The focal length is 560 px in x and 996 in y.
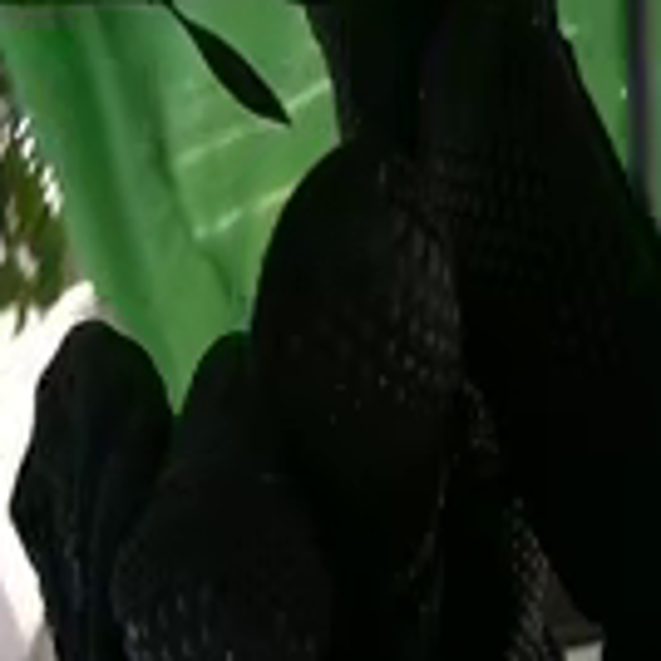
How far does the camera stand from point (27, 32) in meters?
1.267

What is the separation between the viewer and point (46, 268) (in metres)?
3.126

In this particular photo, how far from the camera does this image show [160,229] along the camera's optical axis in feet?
4.531

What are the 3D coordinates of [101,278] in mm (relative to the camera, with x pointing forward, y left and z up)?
(1403, 584, 73)

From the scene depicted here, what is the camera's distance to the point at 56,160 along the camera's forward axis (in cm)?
133.5

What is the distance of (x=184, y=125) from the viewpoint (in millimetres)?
1307

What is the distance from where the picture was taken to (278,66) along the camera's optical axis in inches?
49.35

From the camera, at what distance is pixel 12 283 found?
302.7cm

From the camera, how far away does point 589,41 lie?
114.1 centimetres

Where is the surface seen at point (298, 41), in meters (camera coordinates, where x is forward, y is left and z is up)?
(1.242, 0.072, 0.357)

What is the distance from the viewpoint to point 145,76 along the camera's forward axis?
50.90 inches

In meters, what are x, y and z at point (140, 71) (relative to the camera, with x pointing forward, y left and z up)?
(1.293, 0.442, 0.337)
